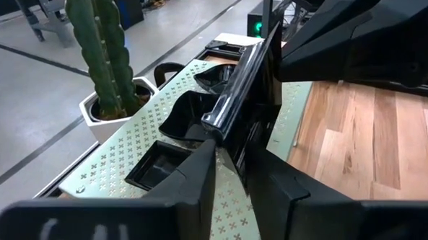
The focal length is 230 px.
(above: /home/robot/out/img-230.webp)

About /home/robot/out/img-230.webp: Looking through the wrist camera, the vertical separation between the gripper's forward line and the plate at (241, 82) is 3 cm up.
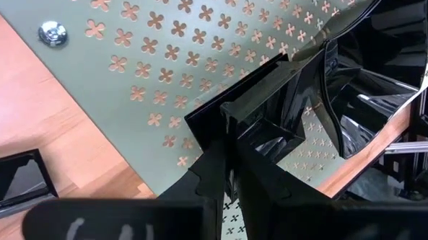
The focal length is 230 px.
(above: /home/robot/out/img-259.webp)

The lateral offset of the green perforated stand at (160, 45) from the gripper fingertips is 3 cm left.
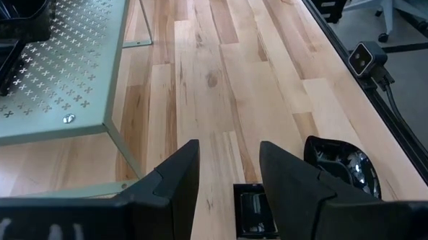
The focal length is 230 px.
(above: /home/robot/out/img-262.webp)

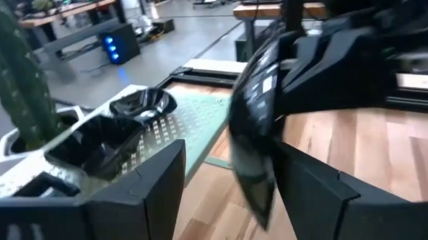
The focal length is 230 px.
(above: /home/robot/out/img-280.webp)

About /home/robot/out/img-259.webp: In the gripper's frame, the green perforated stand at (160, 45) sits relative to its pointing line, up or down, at 5 cm up.
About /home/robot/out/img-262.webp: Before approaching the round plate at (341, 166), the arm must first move 15 cm right and 11 cm down.
